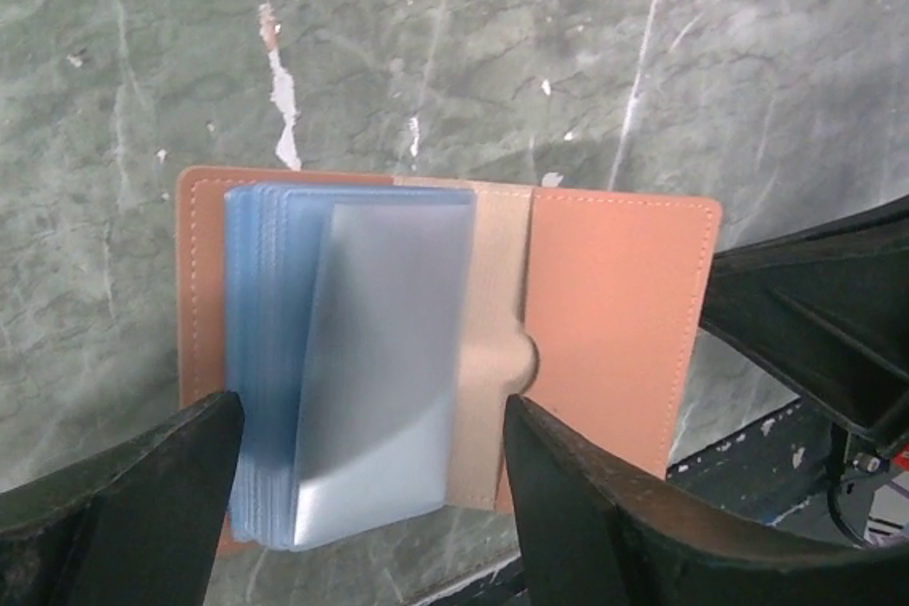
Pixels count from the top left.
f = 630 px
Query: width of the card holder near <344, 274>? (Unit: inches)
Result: roughly 2.5 in
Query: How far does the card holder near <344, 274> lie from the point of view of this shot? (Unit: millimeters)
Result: roughly 148 mm
